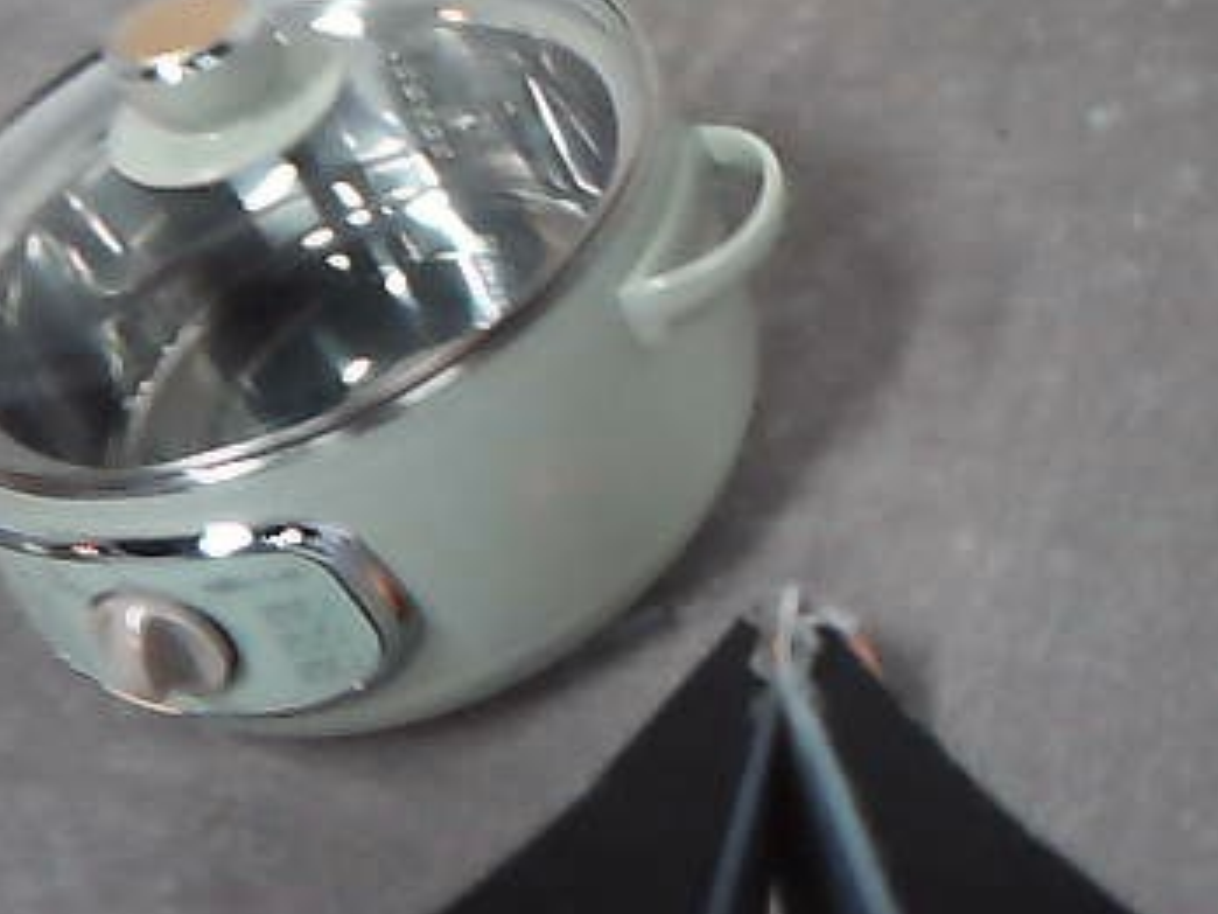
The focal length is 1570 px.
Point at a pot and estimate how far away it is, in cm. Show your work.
Position in the image: (404, 442)
Edges: (28, 618), (655, 69)
Size in pixels = √((655 - 28)² + (618 - 69)²) = 833 px
Actual size ≈ 22.6 cm
Depth = focal length · actual size / size in pixels = 1570 · 22.6 / 833 = 42.6 cm
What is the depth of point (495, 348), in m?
0.401
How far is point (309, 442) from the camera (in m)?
0.381
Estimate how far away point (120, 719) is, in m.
0.516
